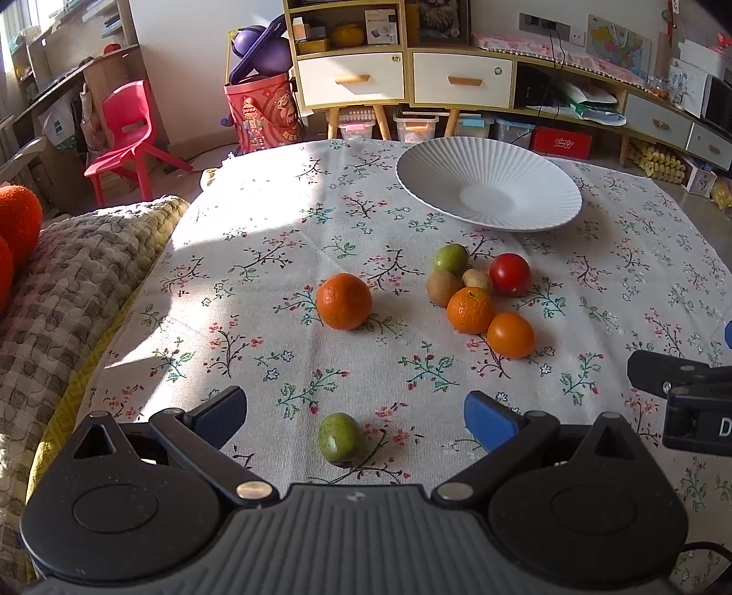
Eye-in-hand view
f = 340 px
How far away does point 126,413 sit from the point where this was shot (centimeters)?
Looks like 21.0 cm.
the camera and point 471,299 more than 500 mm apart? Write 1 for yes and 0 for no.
0
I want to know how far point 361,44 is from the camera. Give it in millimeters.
Point 361,44 sits about 974 mm away.
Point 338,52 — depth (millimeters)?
899 mm.
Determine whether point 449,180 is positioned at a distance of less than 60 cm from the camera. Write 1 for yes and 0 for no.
1
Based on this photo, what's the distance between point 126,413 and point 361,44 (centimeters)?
They're about 132.9 cm apart.
